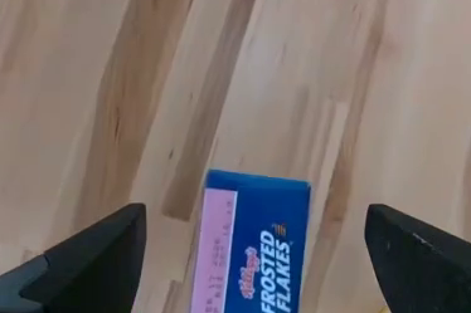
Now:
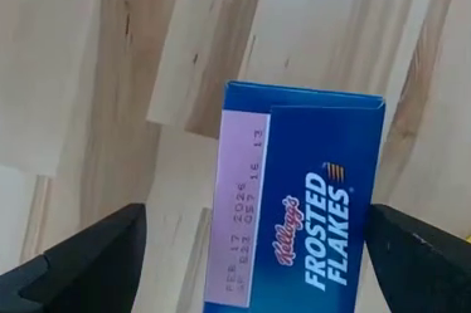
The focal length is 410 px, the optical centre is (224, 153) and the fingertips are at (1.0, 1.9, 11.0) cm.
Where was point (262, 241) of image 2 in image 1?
[231, 280]
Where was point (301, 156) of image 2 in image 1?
[258, 219]
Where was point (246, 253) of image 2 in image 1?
[219, 289]
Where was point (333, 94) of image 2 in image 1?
[278, 180]
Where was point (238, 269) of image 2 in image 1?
[214, 302]
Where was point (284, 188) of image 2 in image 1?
[246, 242]
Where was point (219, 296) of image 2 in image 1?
out of view
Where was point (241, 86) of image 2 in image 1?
[221, 173]
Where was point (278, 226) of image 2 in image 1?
[243, 269]
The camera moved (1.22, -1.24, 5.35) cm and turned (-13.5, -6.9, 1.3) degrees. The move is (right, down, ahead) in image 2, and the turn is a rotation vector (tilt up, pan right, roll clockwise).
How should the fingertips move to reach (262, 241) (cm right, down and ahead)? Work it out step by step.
In image 1: (231, 280)
Lens distortion: small
Corrected for the turn = (231, 280) rotated by (13.5, 6.9, -1.3) degrees = (281, 179)
Shift in y = 179 - 241 = -62 px
Pixels from centre = 179 - 153 = 26 px
Depth = (focal length * move down - pixels from centre * move ahead) / shift = (410 * (-1.24) - 26 * 5.35) / (-62) = (-508.4 - 139.1) / (-62) = -647.5 / (-62) = 10.4 cm
Right of the camera = (x - centre x) * depth / focal length = (262 - 224) * 10.4 / 410 = 1.0 cm
Down from the camera = (y - centre y) * depth / focal length = (241 - 153) * 10.4 / 410 = 2.2 cm
From the fingertips = (right, down, depth) - fingertips = (1.0, 2.2, 10.4) - (1.0, 1.9, 11.0) = (0.0, 0.3, -0.6) cm
Is that point where the fingertips would close? yes
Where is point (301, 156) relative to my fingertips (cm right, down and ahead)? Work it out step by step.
In image 1: (258, 219)
Lens distortion: small
Corrected for the turn = (258, 219) rotated by (13.5, 6.9, -1.3) degrees = (309, 121)
Shift in y = 121 - 156 = -35 px
Pixels from centre = 121 - 153 = -32 px
Depth = (focal length * move down - pixels from centre * move ahead) / shift = (410 * (-1.24) - (-32) * 5.35) / (-35) = (-508.4 - (-171.2)) / (-35) = -337.2 / (-35) = 9.6 cm
Right of the camera = (x - centre x) * depth / focal length = (301 - 224) * 9.6 / 410 = 1.8 cm
Down from the camera = (y - centre y) * depth / focal length = (156 - 153) * 9.6 / 410 = 0.1 cm
From the fingertips = (right, down, depth) - fingertips = (1.8, 0.1, 9.6) - (1.0, 1.9, 11.0) = (0.8, -1.8, -1.4) cm
Is that point where the fingertips would close? no
